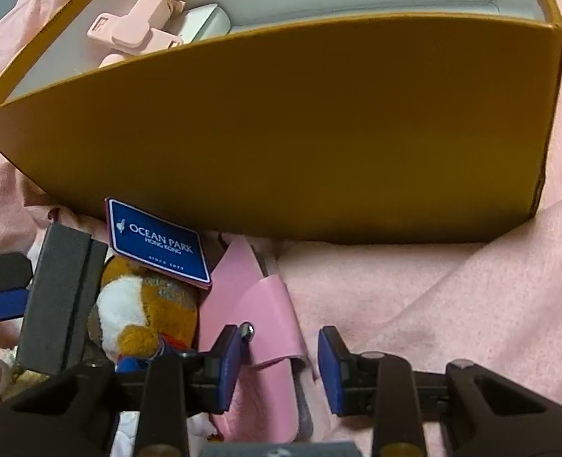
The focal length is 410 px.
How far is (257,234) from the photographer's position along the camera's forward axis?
20.3 cm

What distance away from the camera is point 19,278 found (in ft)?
0.546

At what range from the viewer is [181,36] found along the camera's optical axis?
0.309m

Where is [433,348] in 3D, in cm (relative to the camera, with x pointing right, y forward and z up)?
(4.7, 11.8, -3.7)

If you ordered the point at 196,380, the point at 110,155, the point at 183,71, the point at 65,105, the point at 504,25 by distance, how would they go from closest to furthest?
the point at 504,25
the point at 196,380
the point at 183,71
the point at 65,105
the point at 110,155

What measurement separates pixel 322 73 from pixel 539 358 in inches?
3.84

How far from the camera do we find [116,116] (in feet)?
0.498

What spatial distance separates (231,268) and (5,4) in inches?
66.24

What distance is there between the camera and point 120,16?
0.975ft

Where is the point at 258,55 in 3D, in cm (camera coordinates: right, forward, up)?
(-0.6, 10.7, 4.8)

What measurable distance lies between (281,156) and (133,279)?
90 millimetres

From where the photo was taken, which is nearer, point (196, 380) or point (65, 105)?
point (196, 380)

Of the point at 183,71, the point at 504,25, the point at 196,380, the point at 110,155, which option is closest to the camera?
the point at 504,25

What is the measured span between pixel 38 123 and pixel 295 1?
9.02 inches

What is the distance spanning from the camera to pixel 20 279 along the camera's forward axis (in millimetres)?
167

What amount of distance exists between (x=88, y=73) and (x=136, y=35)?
6.46 inches

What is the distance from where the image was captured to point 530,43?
7.5 cm

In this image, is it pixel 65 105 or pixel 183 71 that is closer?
pixel 183 71

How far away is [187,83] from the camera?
0.409 feet

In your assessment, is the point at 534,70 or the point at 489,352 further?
the point at 489,352

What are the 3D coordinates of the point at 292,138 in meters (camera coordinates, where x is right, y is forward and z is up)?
(0.004, 0.134, 0.030)

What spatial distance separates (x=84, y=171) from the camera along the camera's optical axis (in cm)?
20.5

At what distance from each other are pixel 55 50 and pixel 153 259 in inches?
7.53
